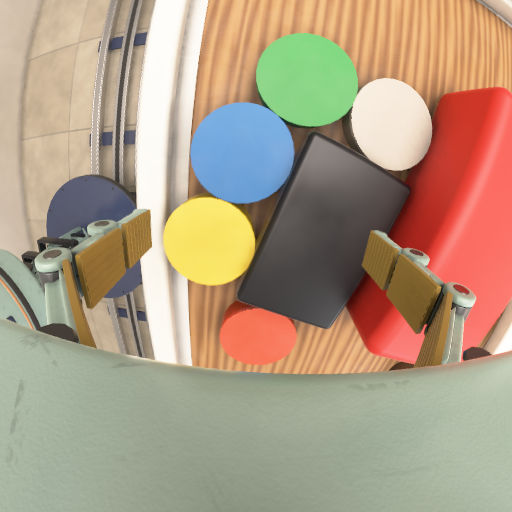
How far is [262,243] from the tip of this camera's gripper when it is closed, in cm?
8.8

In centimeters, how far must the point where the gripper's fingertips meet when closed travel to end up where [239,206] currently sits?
10.6

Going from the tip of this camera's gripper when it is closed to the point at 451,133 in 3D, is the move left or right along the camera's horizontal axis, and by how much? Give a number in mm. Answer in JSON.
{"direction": "right", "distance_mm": 213}

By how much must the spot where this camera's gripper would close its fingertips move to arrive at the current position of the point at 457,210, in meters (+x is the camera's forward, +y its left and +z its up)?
(-0.012, -0.184, 0.028)

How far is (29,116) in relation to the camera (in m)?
0.819

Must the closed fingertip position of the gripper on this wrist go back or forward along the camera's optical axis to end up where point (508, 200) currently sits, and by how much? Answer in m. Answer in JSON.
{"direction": "back", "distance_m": 0.028}

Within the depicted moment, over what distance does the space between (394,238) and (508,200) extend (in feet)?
0.478

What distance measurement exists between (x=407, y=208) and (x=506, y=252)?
137mm

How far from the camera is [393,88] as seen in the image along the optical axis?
219 millimetres

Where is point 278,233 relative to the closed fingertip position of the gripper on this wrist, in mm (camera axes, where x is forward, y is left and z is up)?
(80, -21, 10)

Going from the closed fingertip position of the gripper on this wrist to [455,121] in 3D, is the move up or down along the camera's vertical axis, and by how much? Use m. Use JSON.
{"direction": "up", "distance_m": 0.136}

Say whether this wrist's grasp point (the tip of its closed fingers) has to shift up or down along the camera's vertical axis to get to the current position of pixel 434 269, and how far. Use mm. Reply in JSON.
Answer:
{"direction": "down", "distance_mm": 27}

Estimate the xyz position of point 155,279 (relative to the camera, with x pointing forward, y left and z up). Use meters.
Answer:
(0.324, 0.133, -0.031)

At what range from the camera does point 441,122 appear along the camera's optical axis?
0.225 metres

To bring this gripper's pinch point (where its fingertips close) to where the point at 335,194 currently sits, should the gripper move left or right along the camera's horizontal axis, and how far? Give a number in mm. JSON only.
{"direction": "right", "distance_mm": 81}

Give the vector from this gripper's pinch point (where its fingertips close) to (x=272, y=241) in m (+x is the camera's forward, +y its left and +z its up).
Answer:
(0.084, -0.014, 0.001)

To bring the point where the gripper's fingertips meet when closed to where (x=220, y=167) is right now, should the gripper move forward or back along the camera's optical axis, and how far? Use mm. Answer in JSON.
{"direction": "forward", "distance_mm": 62}

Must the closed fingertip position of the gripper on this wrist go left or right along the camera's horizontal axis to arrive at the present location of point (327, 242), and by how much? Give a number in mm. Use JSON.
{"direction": "right", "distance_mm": 77}

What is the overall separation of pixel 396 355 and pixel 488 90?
312mm

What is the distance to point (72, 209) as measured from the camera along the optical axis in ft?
2.534
